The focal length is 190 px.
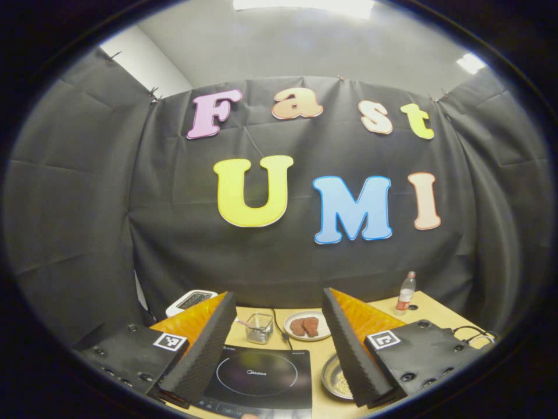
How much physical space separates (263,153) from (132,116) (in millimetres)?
949

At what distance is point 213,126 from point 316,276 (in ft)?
3.368

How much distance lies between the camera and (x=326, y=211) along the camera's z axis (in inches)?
32.10

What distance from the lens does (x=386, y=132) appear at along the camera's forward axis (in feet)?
2.735

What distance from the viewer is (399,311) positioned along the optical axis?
57.0cm

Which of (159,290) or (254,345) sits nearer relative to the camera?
(254,345)

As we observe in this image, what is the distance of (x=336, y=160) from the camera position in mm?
835

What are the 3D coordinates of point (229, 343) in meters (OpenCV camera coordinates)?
(-0.181, 0.571, 0.509)

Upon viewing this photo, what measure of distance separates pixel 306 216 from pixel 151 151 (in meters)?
0.979

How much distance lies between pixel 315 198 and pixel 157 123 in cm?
113.5

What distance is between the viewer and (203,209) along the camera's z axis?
0.828 meters

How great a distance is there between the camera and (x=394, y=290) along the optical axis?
2.463 feet

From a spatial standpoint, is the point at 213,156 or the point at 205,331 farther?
the point at 213,156

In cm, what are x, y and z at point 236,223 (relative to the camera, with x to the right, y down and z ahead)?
(-18.9, 7.0, 81.6)

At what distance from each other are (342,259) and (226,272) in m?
0.546

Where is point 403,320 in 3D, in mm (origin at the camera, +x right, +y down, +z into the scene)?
(540, 534, 519)

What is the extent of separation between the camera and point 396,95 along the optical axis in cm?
84.6

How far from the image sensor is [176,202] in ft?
2.729

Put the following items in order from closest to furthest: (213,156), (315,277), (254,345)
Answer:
(254,345), (315,277), (213,156)

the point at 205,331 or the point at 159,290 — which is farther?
the point at 159,290

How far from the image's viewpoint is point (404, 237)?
2.527ft

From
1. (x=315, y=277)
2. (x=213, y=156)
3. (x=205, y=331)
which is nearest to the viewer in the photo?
(x=205, y=331)

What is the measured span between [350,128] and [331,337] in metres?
1.099
